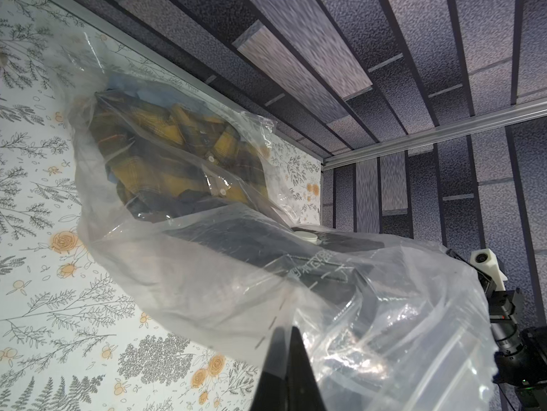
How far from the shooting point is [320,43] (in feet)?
1.477

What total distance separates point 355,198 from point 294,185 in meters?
0.265

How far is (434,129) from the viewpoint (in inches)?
28.55

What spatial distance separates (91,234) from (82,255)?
4.1 centimetres

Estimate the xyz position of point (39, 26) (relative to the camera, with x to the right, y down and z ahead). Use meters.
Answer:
(-0.339, -0.243, 0.359)

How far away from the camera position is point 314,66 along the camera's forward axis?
503mm

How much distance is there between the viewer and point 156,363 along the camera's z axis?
434mm

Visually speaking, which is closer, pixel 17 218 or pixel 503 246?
pixel 17 218

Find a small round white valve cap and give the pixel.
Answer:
[305,236]

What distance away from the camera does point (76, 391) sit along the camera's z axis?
1.165 ft

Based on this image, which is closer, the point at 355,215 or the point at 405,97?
the point at 405,97

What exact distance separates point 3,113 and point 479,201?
983mm

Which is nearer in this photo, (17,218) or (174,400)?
(17,218)

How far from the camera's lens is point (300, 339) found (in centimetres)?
8.5

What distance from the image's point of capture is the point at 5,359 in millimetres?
311

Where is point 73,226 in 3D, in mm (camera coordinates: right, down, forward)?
(-296, 28, 370)

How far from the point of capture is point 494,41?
0.426 m

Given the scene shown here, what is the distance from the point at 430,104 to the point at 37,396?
906 millimetres

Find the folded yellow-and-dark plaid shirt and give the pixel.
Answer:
[166,143]
